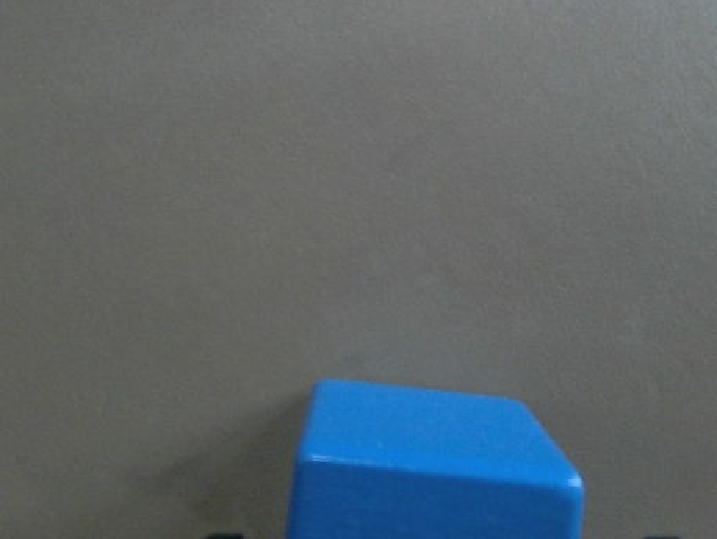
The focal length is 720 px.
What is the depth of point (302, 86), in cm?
17.6
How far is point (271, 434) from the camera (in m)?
0.172
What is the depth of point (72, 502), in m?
0.170
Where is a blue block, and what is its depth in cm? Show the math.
Location: (412, 464)
Opposite edges: (298, 461), (567, 461)
Size in the image = 567 - 298 = 269 px
True size ≈ 4.9 cm
Distance = focal length · true size / size in the image = 720 · 4.9 / 269 = 13.1 cm
